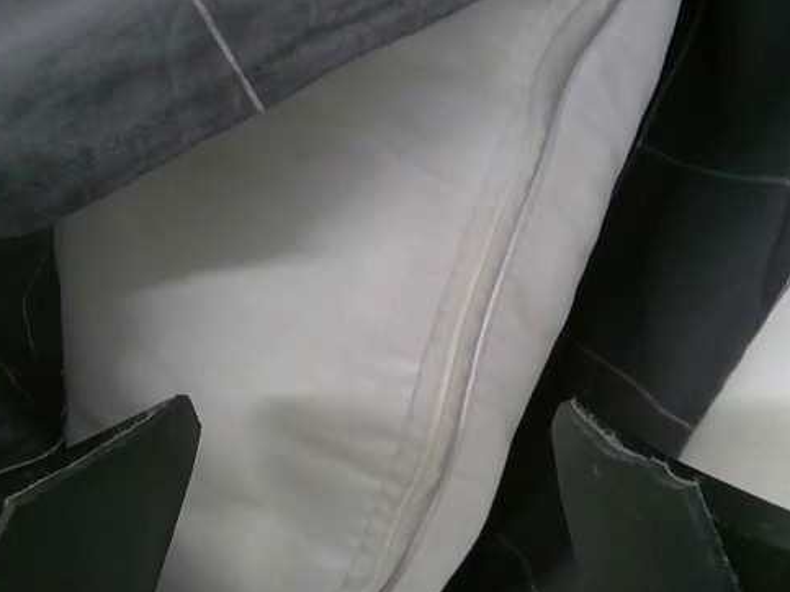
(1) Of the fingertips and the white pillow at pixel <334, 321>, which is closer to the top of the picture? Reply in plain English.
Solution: The white pillow at pixel <334, 321> is closer to the top edge than the fingertips.
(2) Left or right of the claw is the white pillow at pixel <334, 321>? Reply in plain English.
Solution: The white pillow at pixel <334, 321>? left.
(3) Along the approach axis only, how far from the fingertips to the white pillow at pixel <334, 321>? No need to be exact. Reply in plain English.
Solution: Still 1 inch.
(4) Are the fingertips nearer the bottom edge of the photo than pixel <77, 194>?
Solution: Yes.
